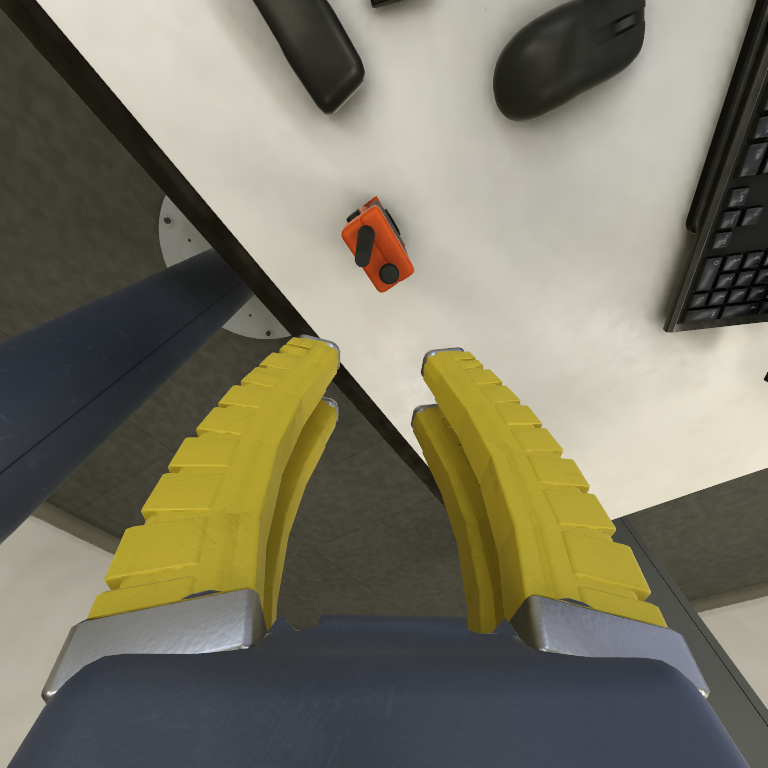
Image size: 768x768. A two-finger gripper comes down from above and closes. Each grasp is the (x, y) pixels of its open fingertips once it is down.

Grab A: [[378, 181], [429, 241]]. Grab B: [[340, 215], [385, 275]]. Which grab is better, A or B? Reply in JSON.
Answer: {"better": "B", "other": "misses"}

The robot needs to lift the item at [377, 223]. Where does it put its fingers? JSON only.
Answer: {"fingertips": [[335, 214], [402, 324]]}

